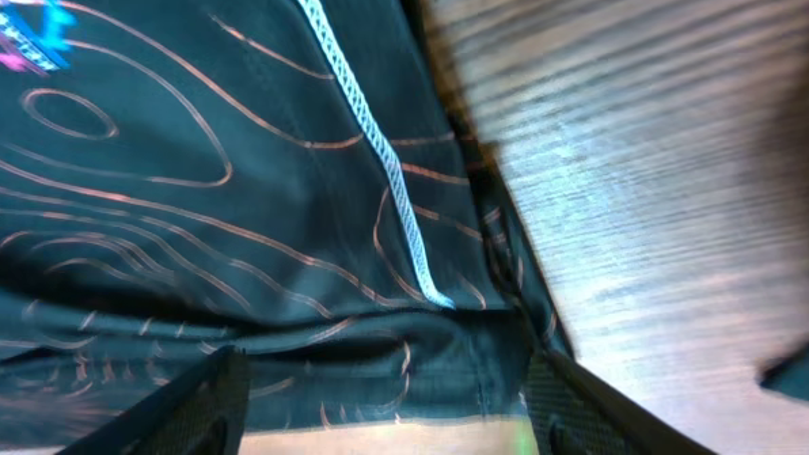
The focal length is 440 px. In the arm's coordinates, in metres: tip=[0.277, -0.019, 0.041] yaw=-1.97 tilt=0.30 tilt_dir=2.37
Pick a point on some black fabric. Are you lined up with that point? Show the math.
Black fabric: pixel (178, 223)
Where the gripper would land: (402, 245)
Gap right in the picture ≈ -0.075 m
Gap up in the picture ≈ -0.009 m (measured parallel to the ground, though from here the point appears above the landing spot)
Picture right, in the arm's axes = (cos(yaw), sin(yaw)) = (cos(-1.97), sin(-1.97)) = (-0.389, -0.921)
Picture up, in the arm's axes = (-sin(yaw), cos(yaw)) = (0.921, -0.389)
Move = gap right × picture right + gap up × picture up = -0.075 × (-0.389, -0.921) + (-0.009) × (0.921, -0.389) = (0.021, 0.073) m
Target = tip + move = (0.277, -0.019) + (0.021, 0.073) = (0.298, 0.054) m
Distance to move = √(0.021² + 0.073²) = 0.076 m
Lined up (within 0.02 m)? 0.076 ≥ 0.02, so no
